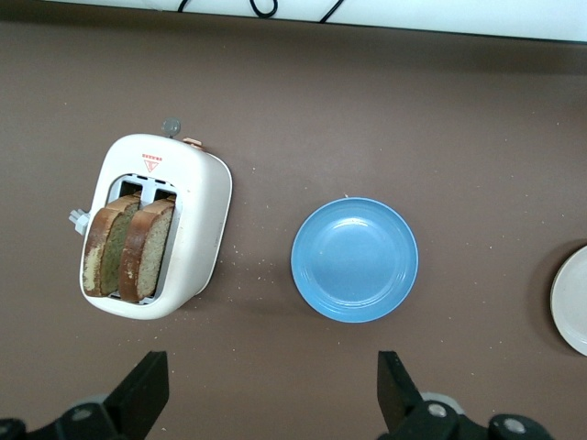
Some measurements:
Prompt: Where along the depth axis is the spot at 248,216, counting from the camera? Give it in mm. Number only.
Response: 577

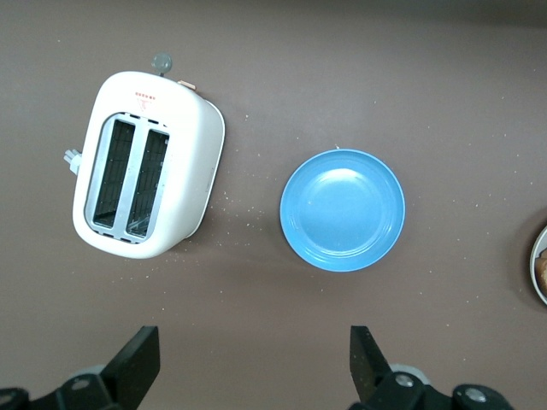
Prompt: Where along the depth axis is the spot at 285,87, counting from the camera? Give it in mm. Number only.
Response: 527

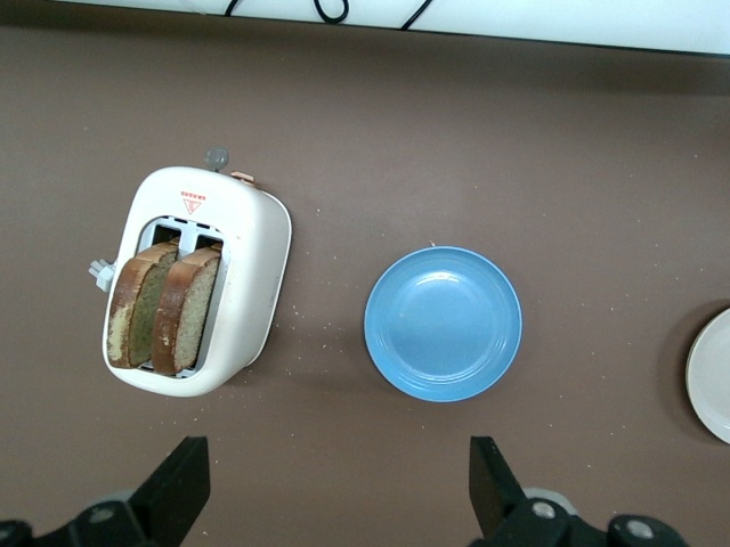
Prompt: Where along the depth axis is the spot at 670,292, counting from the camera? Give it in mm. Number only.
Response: 581

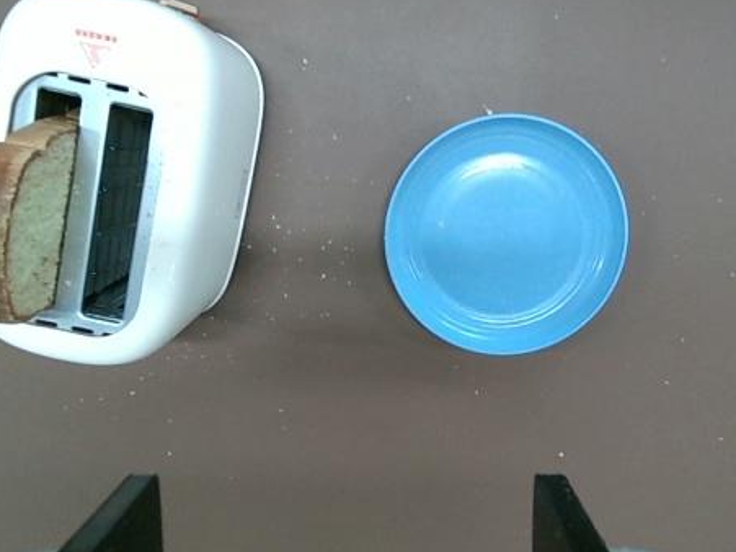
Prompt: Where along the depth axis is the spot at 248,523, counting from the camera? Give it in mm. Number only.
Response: 594

